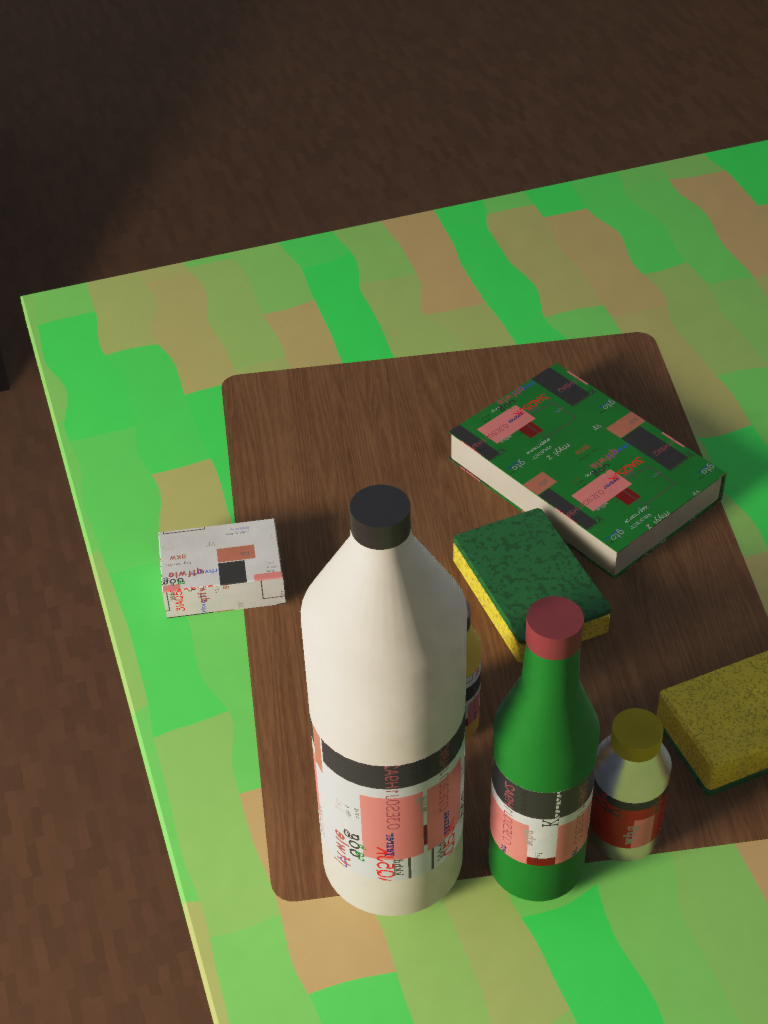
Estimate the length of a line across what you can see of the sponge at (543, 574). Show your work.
Physical size ≈ 7.7 cm
Opposite edges: (486, 612), (574, 555)
Size in pixels = √((574 - 486)² + (612 - 555)²) = 105 px
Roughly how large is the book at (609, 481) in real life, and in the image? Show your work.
Physical size ≈ 17.9 cm
Opposite edges: (497, 400), (678, 531)
Size in pixels = √((678 - 497)² + (531 - 400)²) = 223 px
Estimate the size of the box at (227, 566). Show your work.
Physical size ≈ 8.5 cm
Opposite edges: (161, 575), (280, 560)
Size in pixels = √((280 - 161)² + (575 - 560)²) = 120 px
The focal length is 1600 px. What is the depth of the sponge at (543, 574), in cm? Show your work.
Distance = focal length · physical size / size in pixels = 1600 · 7.7 / 105 = 117.3 cm
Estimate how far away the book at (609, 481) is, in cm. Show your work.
Distance = focal length · physical size / size in pixels = 1600 · 17.9 / 223 = 128.4 cm
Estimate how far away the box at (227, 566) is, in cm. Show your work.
Distance = focal length · physical size / size in pixels = 1600 · 8.5 / 120 = 113.3 cm
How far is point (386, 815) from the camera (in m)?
0.904
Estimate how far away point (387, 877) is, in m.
0.950
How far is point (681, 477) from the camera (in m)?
1.203
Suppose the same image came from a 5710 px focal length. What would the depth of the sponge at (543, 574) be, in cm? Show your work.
Distance = focal length · physical size / size in pixels = 5710 · 7.7 / 105 = 418.7 cm
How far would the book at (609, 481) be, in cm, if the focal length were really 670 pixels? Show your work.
Distance = focal length · physical size / size in pixels = 670 · 17.9 / 223 = 53.8 cm
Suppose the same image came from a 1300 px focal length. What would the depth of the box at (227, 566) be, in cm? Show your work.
Distance = focal length · physical size / size in pixels = 1300 · 8.5 / 120 = 92.1 cm
